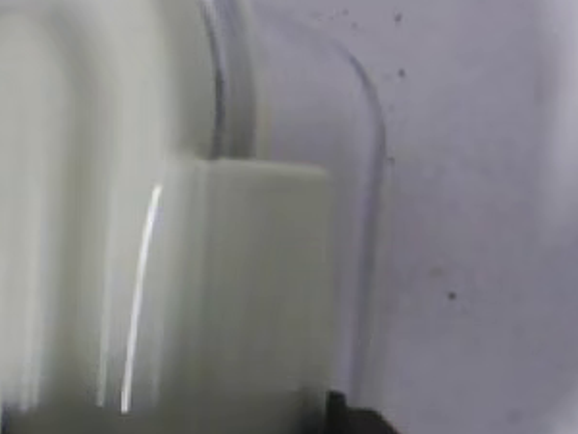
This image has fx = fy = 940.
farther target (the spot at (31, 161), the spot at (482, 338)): the spot at (482, 338)
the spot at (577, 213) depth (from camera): 0.139 m
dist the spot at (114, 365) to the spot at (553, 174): 0.073 m
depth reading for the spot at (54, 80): 0.104 m
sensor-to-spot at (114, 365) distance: 0.099 m
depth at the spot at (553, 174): 0.141 m
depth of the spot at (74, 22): 0.105 m
